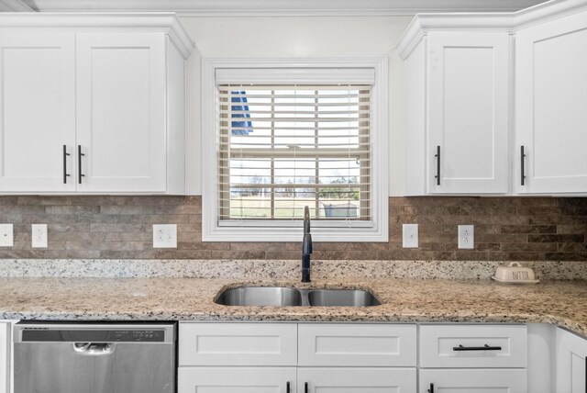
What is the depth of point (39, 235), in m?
2.135
